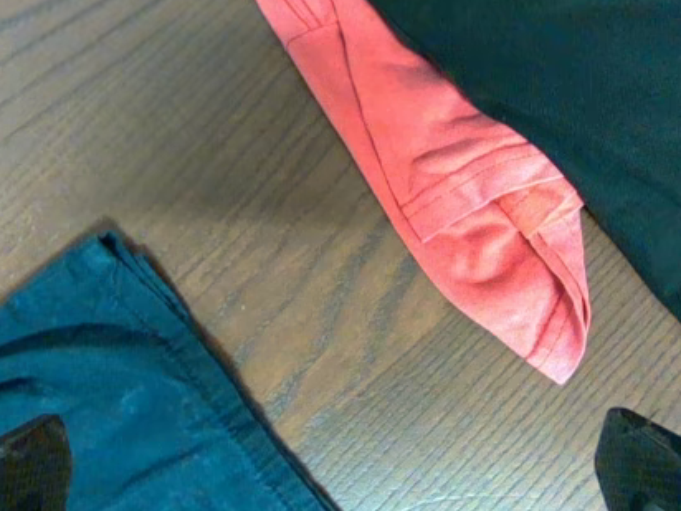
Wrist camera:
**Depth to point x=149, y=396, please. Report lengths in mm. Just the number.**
231

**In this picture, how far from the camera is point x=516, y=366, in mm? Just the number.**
225

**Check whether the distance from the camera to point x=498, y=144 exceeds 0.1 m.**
Yes.

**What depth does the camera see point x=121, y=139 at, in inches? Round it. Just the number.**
10

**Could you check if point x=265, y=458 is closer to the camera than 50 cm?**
Yes.

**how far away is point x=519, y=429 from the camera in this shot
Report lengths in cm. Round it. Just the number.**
22

